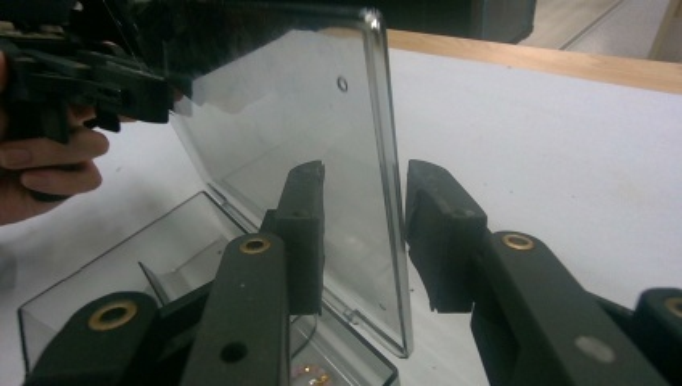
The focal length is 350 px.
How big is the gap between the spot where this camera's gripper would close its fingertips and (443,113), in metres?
0.257

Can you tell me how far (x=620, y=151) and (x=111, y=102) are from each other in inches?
13.06

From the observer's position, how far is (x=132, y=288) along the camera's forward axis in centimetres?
23.6

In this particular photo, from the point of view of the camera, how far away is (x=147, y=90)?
0.177 metres

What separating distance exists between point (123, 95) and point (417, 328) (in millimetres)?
196

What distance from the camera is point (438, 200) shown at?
0.266ft

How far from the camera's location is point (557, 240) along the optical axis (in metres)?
0.211

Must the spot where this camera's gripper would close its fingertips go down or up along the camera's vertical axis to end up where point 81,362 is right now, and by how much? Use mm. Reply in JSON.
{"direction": "down", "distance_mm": 16}

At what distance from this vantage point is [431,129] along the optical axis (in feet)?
1.057

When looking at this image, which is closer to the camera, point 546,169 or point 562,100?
point 546,169

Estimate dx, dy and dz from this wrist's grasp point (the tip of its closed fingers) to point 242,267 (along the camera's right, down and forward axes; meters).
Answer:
(-0.026, 0.006, -0.052)

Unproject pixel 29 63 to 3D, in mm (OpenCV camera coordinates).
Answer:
(-152, -63, 171)

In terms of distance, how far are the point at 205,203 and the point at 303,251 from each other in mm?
193

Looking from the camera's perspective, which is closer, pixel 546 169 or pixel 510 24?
pixel 546 169

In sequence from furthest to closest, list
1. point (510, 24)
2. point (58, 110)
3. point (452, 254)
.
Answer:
point (510, 24), point (58, 110), point (452, 254)

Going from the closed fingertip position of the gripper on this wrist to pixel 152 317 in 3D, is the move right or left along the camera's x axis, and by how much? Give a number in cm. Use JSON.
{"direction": "left", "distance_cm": 3.9}

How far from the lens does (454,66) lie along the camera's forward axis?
406 mm

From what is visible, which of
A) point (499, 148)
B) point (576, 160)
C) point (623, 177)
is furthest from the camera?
point (499, 148)

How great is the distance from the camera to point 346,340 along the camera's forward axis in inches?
7.53

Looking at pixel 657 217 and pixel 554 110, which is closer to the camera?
pixel 657 217

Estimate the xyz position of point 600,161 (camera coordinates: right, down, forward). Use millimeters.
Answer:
(189, -23, 251)

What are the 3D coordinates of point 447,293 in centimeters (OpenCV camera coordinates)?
(2.5, 2.3, 8.1)

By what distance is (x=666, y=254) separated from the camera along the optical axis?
191mm

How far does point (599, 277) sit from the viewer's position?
0.622ft

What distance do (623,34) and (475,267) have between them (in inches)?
90.30

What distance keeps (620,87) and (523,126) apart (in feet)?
0.334

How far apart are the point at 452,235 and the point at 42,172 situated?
245 millimetres
